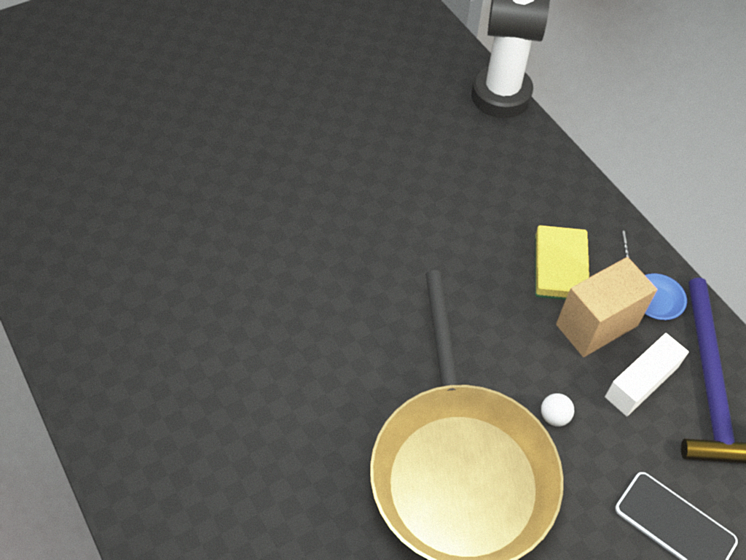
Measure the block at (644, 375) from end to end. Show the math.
True size ≈ 12.2 cm
Edge pixels: (614, 404), (678, 343)
Apparent size = sqrt((678 - 614)^2 + (404 - 343)^2) = 88 px
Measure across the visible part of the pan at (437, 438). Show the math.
True size ≈ 21.0 cm
Edge pixels: (371, 483), (503, 395)
Apparent size = sqrt((503 - 371)^2 + (483 - 395)^2) = 159 px
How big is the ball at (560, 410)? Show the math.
True size ≈ 4.1 cm
Edge pixels: (541, 410), (573, 410)
Apparent size = 573 - 541 = 32 px
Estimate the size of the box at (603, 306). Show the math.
True size ≈ 13.9 cm
Edge pixels: (562, 331), (649, 280)
Apparent size = sqrt((649 - 562)^2 + (331 - 280)^2) = 101 px
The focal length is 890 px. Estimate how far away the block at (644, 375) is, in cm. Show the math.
Distance from the camera = focal length * true size / apparent size = 890 * 12.2 / 88 = 123.4 cm
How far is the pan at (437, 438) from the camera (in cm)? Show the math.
Distance from the camera = focal length * true size / apparent size = 890 * 21.0 / 159 = 117.5 cm
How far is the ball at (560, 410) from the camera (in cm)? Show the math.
Distance from the camera = focal length * true size / apparent size = 890 * 4.1 / 32 = 114.0 cm
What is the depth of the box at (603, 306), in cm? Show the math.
Distance from the camera = focal length * true size / apparent size = 890 * 13.9 / 101 = 122.5 cm
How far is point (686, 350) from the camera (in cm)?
120.6
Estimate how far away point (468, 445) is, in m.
1.167
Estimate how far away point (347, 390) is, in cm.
121.0
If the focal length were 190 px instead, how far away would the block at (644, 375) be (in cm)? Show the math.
Distance from the camera = focal length * true size / apparent size = 190 * 12.2 / 88 = 26.3 cm
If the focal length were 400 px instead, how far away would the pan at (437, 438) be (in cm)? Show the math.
Distance from the camera = focal length * true size / apparent size = 400 * 21.0 / 159 = 52.8 cm
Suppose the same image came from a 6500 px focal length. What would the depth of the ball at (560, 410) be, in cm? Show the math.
Distance from the camera = focal length * true size / apparent size = 6500 * 4.1 / 32 = 832.8 cm
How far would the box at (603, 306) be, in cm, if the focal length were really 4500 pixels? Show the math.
Distance from the camera = focal length * true size / apparent size = 4500 * 13.9 / 101 = 619.3 cm
